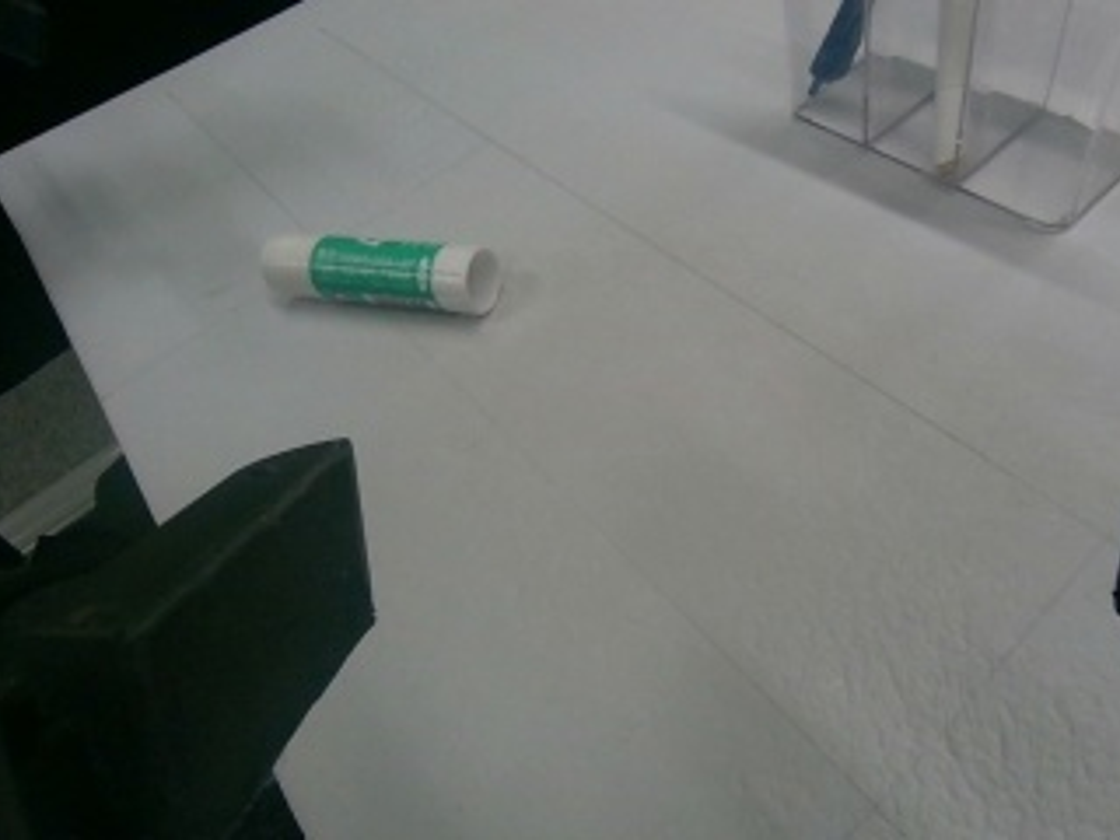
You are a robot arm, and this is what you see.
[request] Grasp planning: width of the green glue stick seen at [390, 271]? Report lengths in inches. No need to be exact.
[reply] That'd be about 1 inch.
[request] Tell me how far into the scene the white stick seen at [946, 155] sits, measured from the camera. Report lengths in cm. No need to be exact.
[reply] Roughly 27 centimetres from the viewpoint.
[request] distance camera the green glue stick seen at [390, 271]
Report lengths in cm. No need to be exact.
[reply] Its depth is about 28 centimetres.
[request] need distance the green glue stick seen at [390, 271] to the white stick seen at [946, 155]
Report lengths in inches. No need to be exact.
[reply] That's roughly 8 inches.
